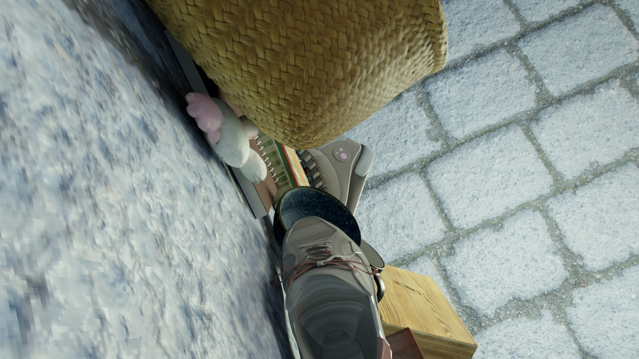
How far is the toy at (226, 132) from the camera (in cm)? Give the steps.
Endpoints: (186, 107), (266, 166)
Physical size ≈ 9.3 cm
Size in pixels = sqrt((266 - 186)^2 + (166 - 107)^2) = 99 px
Focal length ≈ 460 px
Depth = focal length * physical size / size in pixels = 460 * 9.3 / 99 = 43.2 cm
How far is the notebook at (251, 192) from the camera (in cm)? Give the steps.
Endpoints: (168, 30), (258, 217)
Physical size ≈ 25.0 cm
Size in pixels = sqrt((258 - 168)^2 + (217 - 30)^2) = 208 px
Depth = focal length * physical size / size in pixels = 460 * 25.0 / 208 = 55.3 cm
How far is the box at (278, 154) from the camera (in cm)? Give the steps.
Endpoints: (243, 115), (276, 202)
Physical size ≈ 14.7 cm
Size in pixels = sqrt((276 - 243)^2 + (202 - 115)^2) = 93 px
Depth = focal length * physical size / size in pixels = 460 * 14.7 / 93 = 72.7 cm
